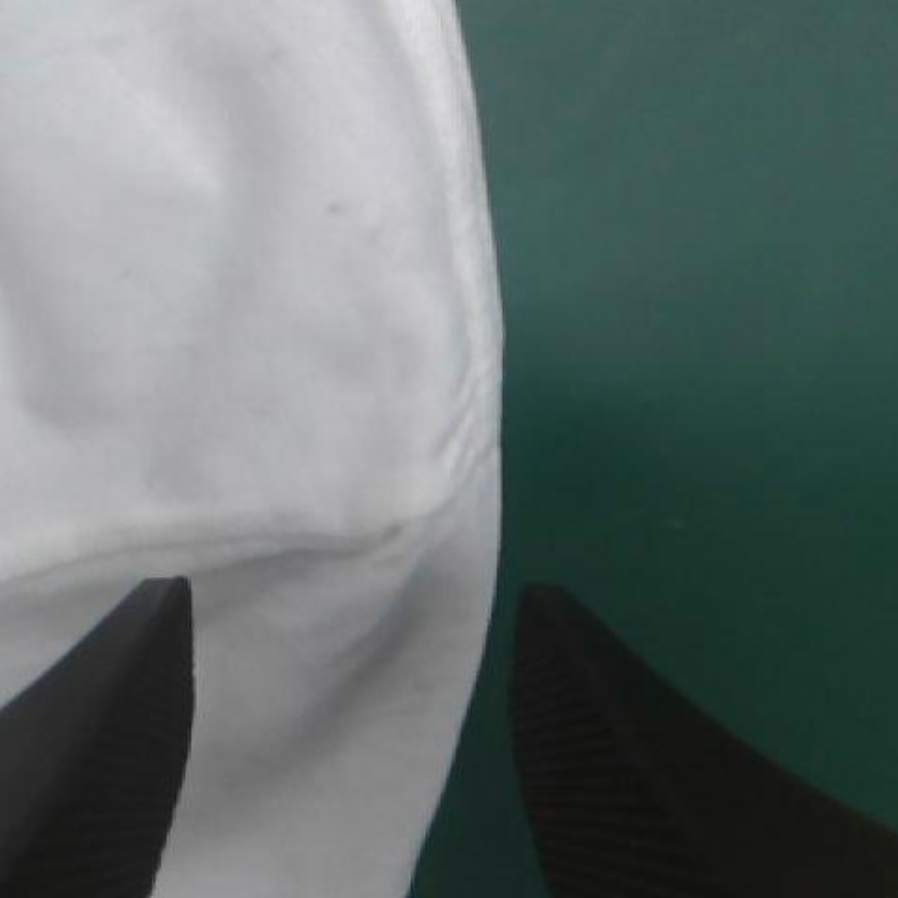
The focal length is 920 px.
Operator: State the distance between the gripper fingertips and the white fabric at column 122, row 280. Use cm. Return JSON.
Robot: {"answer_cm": 6.7}
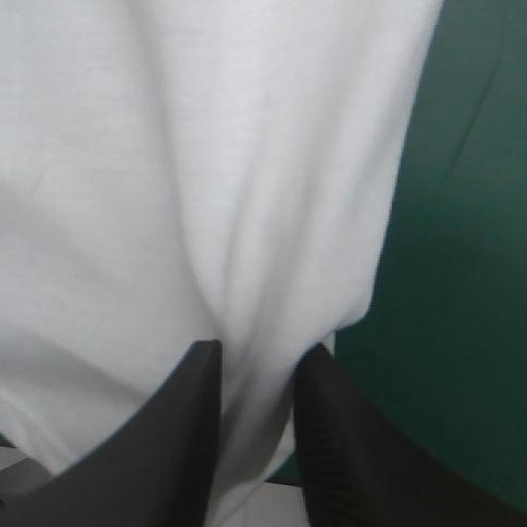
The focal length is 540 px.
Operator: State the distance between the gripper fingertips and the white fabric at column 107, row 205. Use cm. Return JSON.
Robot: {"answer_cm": 7.2}
